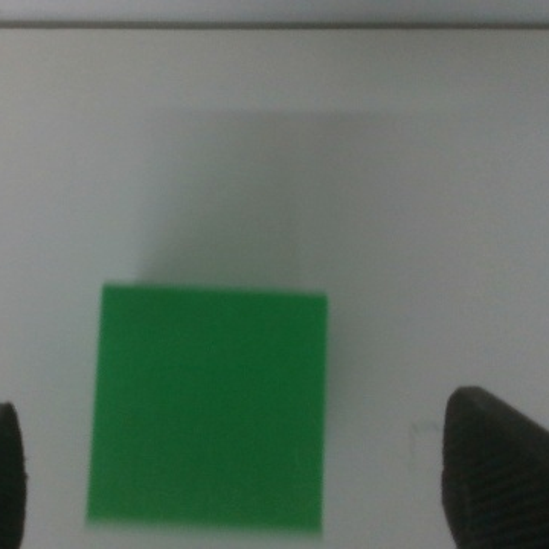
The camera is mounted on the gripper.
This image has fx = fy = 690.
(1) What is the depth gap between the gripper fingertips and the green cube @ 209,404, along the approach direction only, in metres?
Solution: About 0.030 m
